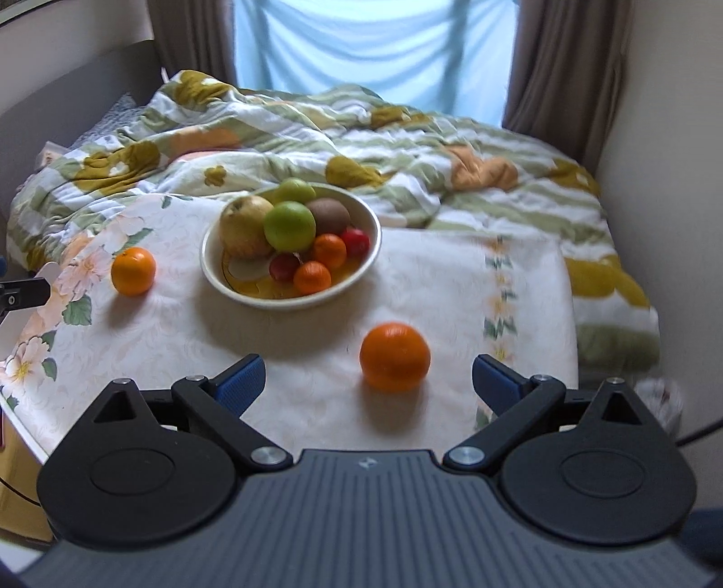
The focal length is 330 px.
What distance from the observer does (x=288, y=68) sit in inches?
54.81

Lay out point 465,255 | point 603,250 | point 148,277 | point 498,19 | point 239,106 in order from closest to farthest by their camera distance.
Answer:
point 148,277
point 465,255
point 603,250
point 239,106
point 498,19

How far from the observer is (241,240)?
330mm

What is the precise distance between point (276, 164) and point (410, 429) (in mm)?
740

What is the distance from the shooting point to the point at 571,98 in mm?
1017

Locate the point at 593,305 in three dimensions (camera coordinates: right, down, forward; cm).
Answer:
(37.4, 4.5, 46.4)

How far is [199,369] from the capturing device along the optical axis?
0.275 m

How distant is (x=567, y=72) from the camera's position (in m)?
0.953

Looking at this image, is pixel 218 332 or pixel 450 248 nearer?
pixel 218 332

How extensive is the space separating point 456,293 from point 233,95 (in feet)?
3.380

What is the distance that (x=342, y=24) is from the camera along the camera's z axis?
1192 millimetres

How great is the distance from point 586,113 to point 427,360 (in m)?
1.348

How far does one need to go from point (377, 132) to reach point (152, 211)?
0.815m

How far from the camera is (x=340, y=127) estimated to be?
3.407ft

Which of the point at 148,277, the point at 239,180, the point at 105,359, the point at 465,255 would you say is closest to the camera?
the point at 105,359

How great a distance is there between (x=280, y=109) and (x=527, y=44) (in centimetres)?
95.7

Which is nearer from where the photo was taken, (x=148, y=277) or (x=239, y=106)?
(x=148, y=277)

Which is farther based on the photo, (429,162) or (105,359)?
(429,162)

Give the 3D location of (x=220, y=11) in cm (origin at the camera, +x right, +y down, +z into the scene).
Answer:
(-64.2, -117.7, 103.2)

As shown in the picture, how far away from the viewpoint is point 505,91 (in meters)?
1.251

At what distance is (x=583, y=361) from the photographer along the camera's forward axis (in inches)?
17.45

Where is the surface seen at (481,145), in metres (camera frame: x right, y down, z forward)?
(0.381, -0.433, 1.003)

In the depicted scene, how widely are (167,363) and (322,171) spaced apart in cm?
61.6
